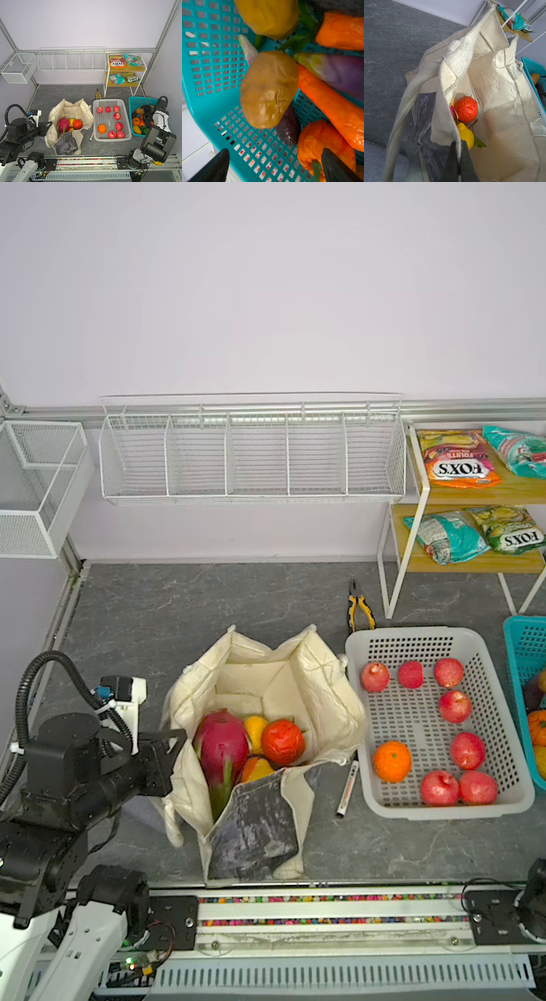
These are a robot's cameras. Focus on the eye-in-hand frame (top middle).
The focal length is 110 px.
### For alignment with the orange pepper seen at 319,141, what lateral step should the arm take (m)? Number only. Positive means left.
-0.050

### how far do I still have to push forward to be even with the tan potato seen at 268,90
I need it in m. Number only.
0.034

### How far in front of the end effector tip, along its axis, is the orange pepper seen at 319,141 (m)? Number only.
0.021

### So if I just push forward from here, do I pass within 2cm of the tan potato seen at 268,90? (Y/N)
N.

